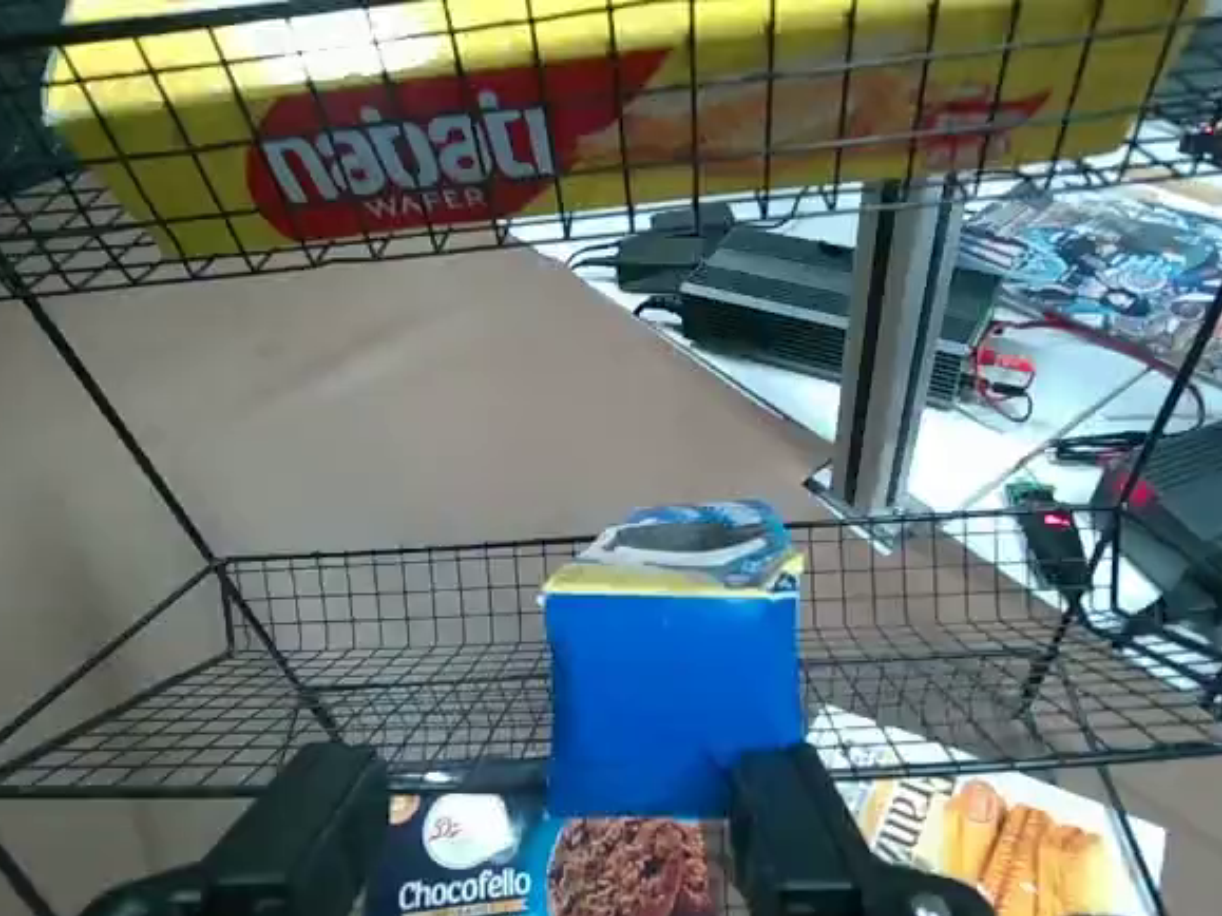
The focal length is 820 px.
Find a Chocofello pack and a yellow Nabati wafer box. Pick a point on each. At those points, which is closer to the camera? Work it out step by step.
Chocofello pack: at (543, 898), depth ≈ 35.5 cm
Yellow Nabati wafer box: at (564, 106), depth ≈ 14.1 cm
Compare the depths: 14.1 < 35.5
Closer: yellow Nabati wafer box
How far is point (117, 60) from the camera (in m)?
0.14
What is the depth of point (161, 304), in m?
0.89
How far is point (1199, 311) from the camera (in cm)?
67.4
